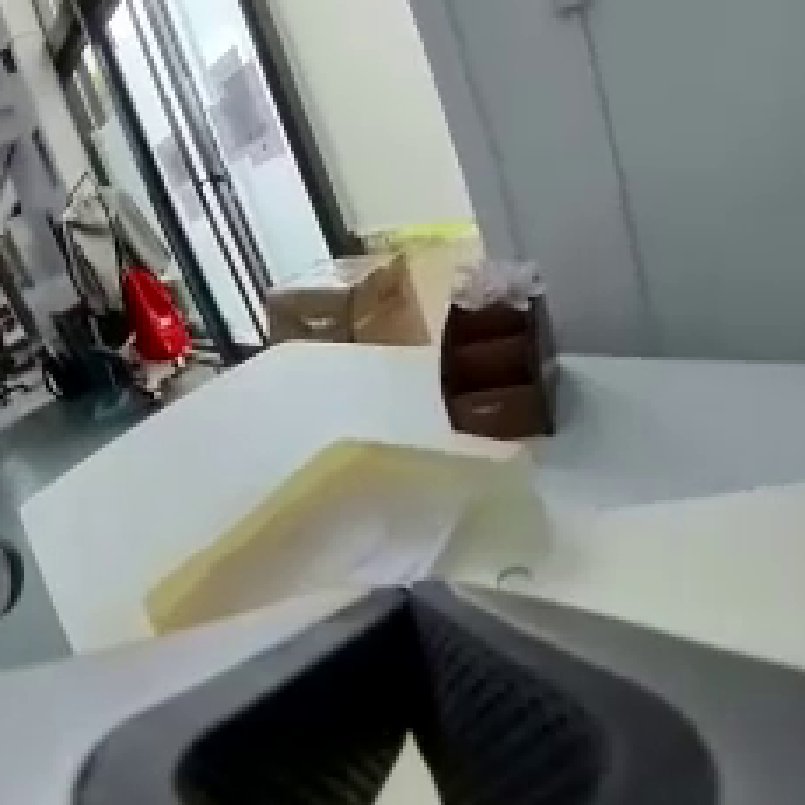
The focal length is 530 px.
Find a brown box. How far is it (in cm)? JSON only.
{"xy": [344, 302], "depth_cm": 157.4}
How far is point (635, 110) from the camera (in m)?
0.910
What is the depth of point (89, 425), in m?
3.396
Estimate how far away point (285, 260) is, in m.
2.527
